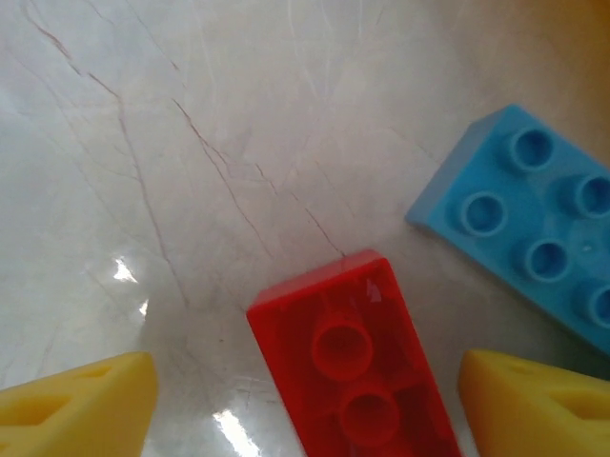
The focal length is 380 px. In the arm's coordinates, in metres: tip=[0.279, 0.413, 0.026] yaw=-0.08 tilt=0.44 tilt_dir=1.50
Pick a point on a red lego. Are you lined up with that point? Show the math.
Red lego: at (352, 367)
Where the gripper would land: (306, 370)
Error right in the picture ~ 0.010 m
Error up in the picture ~ 0.006 m
Picture right, in the arm's axes = (cos(yaw), sin(yaw)) = (cos(-0.08), sin(-0.08)) = (0.997, -0.080)
Picture up, in the arm's axes = (-sin(yaw), cos(yaw)) = (0.080, 0.997)
Move = error right * picture right + error up * picture up = 0.010 * (0.997, -0.080) + 0.006 * (0.080, 0.997) = (0.010, 0.005) m
Target = tip + move = (0.279, 0.413) + (0.010, 0.005) = (0.289, 0.418) m
Distance to move = sqrt(0.010**2 + 0.005**2) = 0.011 m
Lined up (within 0.02 m)? 0.011 < 0.02, so yes
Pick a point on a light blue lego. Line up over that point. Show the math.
Light blue lego: at (534, 217)
Where the gripper would land: (306, 370)
Error right in the picture ~ 0.048 m
Error up in the picture ~ 0.038 m
Picture right, in the arm's axes = (cos(yaw), sin(yaw)) = (cos(-0.08), sin(-0.08)) = (0.997, -0.080)
Picture up, in the arm's axes = (-sin(yaw), cos(yaw)) = (0.080, 0.997)
Move = error right * picture right + error up * picture up = 0.048 * (0.997, -0.080) + 0.038 * (0.080, 0.997) = (0.051, 0.034) m
Target = tip + move = (0.279, 0.413) + (0.051, 0.034) = (0.330, 0.447) m
Distance to move = sqrt(0.051**2 + 0.034**2) = 0.061 m
Lined up before the move (within 0.02 m)? 0.061 >= 0.02, so no
